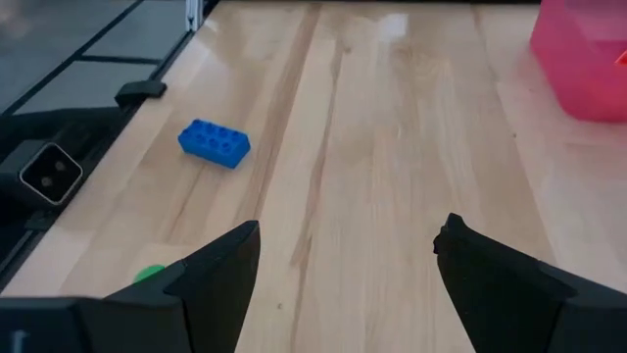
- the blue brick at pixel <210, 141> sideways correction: left 4.3 inches
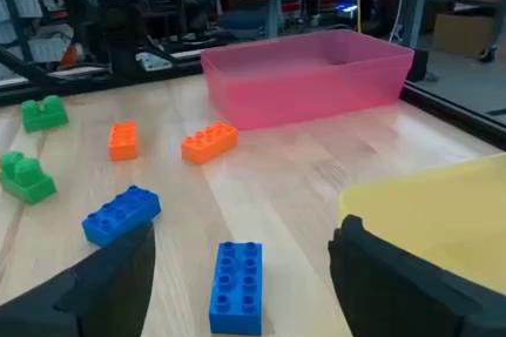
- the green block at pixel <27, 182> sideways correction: left 7.2 inches
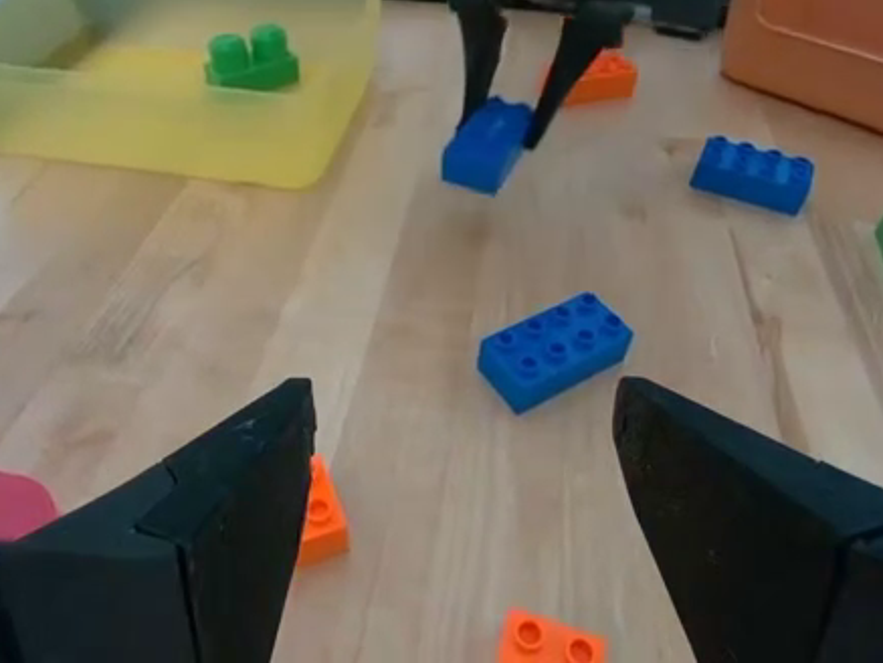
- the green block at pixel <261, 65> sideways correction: left 4.5 inches
